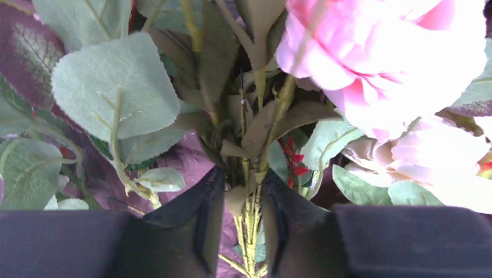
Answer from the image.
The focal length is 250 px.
To widen the gap between the flower near (395, 59) and the stem near (152, 17) by nudging only the stem near (152, 17), which side of the stem near (152, 17) do you touch, right or left, in the camera's view? -> Right.
Tracing a straight line with your finger from the stem near (152, 17) toward the flower near (395, 59), do you move right or left? -> Right.
